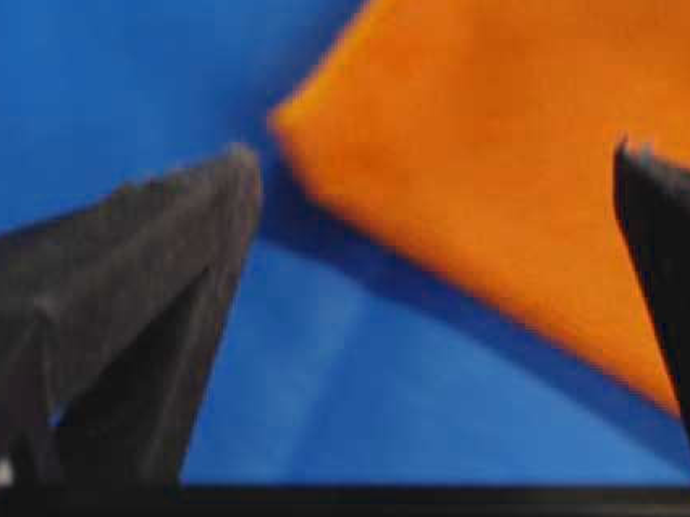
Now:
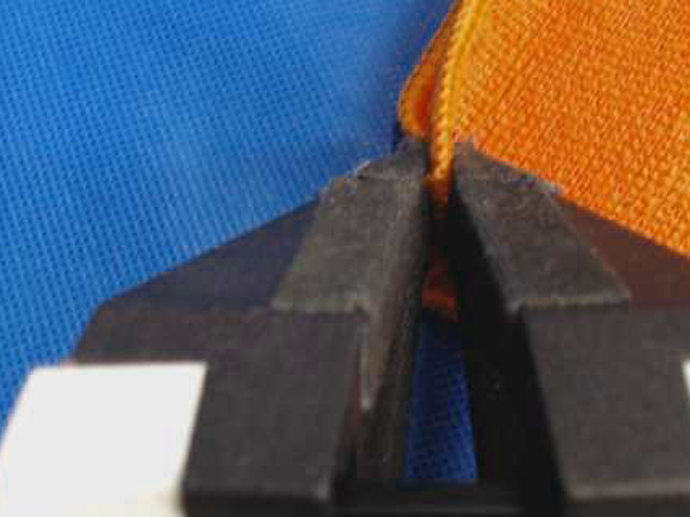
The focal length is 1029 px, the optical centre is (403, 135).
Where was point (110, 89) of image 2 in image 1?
[94, 101]
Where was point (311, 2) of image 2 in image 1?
[233, 48]
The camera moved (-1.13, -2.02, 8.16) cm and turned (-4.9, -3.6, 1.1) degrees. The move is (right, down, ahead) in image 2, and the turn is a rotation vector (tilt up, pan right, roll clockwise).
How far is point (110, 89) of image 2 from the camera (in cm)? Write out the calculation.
Same point in image 1: (94, 101)
Lens distortion: small
Corrected for the turn = (94, 101) rotated by (4.9, 3.6, -1.1) degrees = (160, 19)
Parallax in y = 19 − 89 = -70 px
Pixels from centre = 19 − 135 = -116 px
Depth = (focal length × move down − pixels from centre × move ahead) ÷ parallax = (1029 × (-2.02) − (-116) × 8.16) ÷ (-70) = (-2078.58 − (-946.56)) ÷ (-70) = -1132.02 ÷ (-70) = 16.2 cm
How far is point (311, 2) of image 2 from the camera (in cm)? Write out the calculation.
Same point in image 1: (233, 48)
Lens distortion: small
Corrected for the turn = (233, 48) rotated by (4.9, 3.6, -1.1) degrees = (295, -38)
Parallax in y = -38 − 2 = -40 px
Pixels from centre = -38 − 135 = -173 px
Depth = (focal length × move down − pixels from centre × move ahead) ÷ parallax = (1029 × (-2.02) − (-173) × 8.16) ÷ (-40) = (-2078.58 − (-1411.68)) ÷ (-40) = -666.9 ÷ (-40) = 16.7 cm
